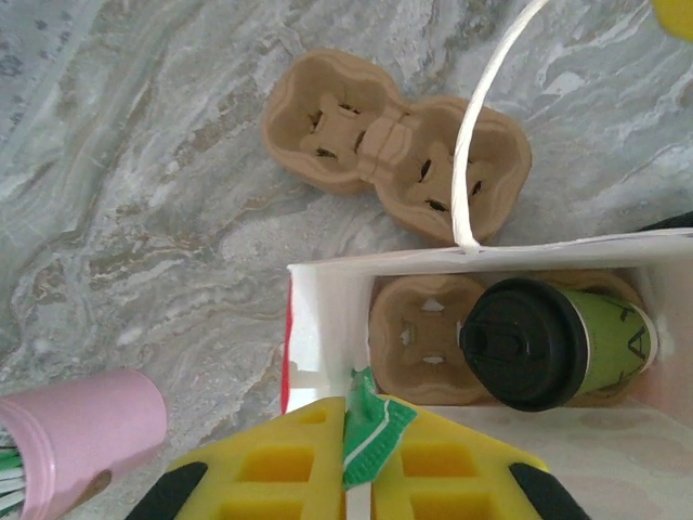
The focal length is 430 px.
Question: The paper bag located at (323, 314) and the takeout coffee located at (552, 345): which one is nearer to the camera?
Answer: the paper bag

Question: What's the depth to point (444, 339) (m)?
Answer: around 0.392 metres

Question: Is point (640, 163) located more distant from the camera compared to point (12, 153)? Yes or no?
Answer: no

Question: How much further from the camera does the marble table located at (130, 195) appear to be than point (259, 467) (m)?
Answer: around 0.397 metres

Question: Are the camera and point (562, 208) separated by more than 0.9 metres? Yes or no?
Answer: no

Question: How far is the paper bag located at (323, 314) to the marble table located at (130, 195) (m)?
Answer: around 0.396 metres

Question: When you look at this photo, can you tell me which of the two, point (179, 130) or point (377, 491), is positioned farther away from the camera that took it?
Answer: point (179, 130)

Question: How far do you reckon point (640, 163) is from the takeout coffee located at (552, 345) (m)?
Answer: around 0.230 metres

